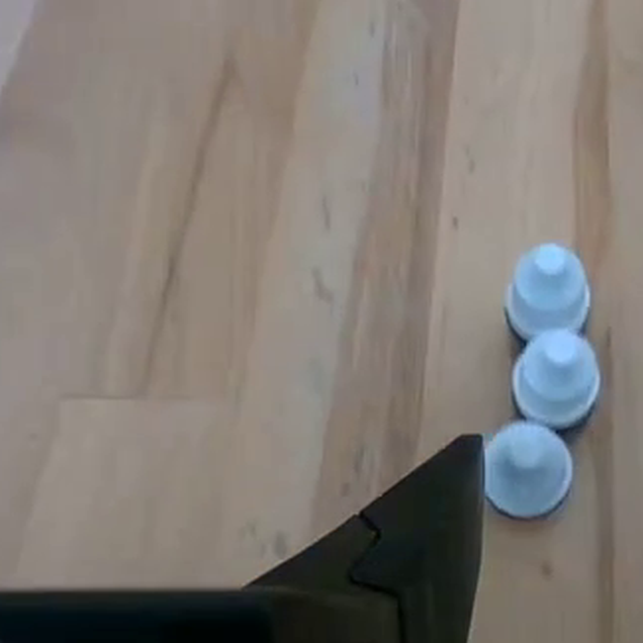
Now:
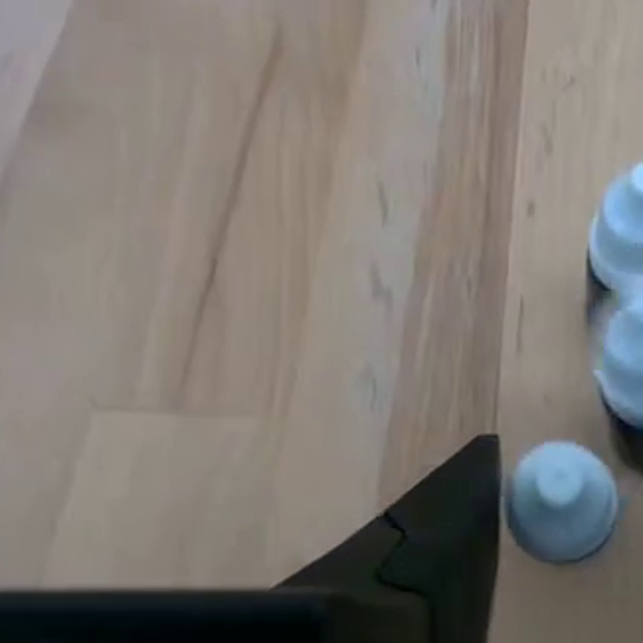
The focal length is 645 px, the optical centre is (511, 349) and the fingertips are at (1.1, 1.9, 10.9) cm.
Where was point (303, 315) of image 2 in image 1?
[254, 312]
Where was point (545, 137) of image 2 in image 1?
[468, 158]
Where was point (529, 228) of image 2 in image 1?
[453, 239]
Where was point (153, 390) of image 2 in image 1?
[119, 380]
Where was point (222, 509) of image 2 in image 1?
[184, 488]
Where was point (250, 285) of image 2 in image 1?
[206, 284]
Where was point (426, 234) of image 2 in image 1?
[363, 242]
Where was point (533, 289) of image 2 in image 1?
[455, 294]
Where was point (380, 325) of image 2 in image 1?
[323, 322]
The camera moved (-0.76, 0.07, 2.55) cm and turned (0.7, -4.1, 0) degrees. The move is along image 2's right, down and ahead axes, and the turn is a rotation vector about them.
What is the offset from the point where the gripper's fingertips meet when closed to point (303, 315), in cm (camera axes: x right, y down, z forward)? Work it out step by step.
In image 1: (254, 312)
Lens distortion: small
Corrected for the turn = (254, 312) rotated by (-0.7, 4.1, 0) degrees = (306, 321)
Shift in y = 321 − 315 = 6 px, too small to triangulate
Depth by eye ≈ 14.9 cm
Right of the camera = (x − centre x) × depth ÷ focal length = (303 − 511) × 14.9 ÷ 645 = -4.8 cm
Down from the camera = (y − centre y) × depth ÷ focal length = (315 − 349) × 14.9 ÷ 645 = -0.8 cm
Offset = (right, down, depth) − fingertips = (-4.8, -0.8, 14.9) − (1.1, 1.9, 10.9) = (-5.9, -2.7, 4.0) cm
Between the fingers? no
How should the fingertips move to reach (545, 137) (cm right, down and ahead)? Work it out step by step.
In image 1: (468, 158)
Lens distortion: small
Corrected for the turn = (468, 158) rotated by (-0.7, 4.1, 0) degrees = (514, 167)
Shift in x = 514 − 545 = -31 px
Pixels from centre = 514 − 511 = 3 px
Depth = (focal length × move right − pixels from centre × move ahead) ÷ shift = (645 × (-0.76) − 3 × 2.55) ÷ (-31) = (-490.2 − 7.65) ÷ (-31) = -497.85 ÷ (-31) = 16.1 cm
Right of the camera = (x − centre x) × depth ÷ focal length = (545 − 511) × 16.1 ÷ 645 = 0.8 cm
Down from the camera = (y − centre y) × depth ÷ focal length = (137 − 349) × 16.1 ÷ 645 = -5.3 cm
Offset = (right, down, depth) − fingertips = (0.8, -5.3, 16.1) − (1.1, 1.9, 10.9) = (-0.3, -7.2, 5.2) cm
Between the fingers? no
